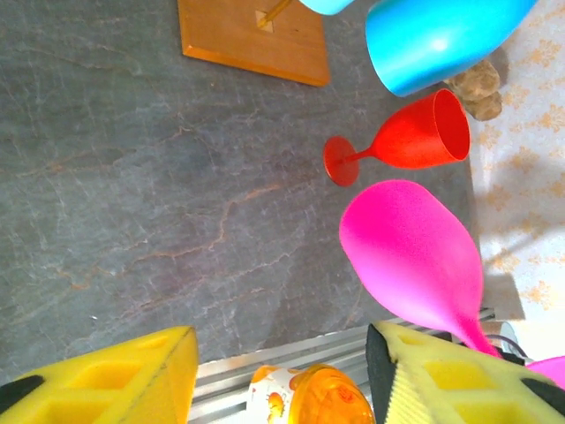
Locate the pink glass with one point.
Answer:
[415, 255]

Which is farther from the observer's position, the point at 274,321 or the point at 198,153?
the point at 274,321

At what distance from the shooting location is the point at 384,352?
77mm

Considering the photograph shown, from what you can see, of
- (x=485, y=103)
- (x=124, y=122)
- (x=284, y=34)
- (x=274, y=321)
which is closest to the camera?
(x=124, y=122)

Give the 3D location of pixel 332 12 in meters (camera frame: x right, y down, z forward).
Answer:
(0.040, -0.148, 0.255)

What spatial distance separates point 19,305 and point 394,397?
0.295 metres

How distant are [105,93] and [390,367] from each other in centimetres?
34.1

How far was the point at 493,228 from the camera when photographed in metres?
0.786

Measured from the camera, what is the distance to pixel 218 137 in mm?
390

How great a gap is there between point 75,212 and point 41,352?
0.113 metres

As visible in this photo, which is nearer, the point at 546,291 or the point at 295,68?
the point at 295,68

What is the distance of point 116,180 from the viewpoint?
0.318 m

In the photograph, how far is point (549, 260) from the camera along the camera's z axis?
0.701 metres

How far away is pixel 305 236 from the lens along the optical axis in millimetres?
453

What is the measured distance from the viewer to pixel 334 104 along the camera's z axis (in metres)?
0.521

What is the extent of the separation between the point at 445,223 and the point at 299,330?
25.8cm

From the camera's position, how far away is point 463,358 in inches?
2.75

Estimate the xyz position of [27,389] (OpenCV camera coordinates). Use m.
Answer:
(-0.045, 0.032, 0.062)

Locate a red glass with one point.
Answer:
(415, 137)
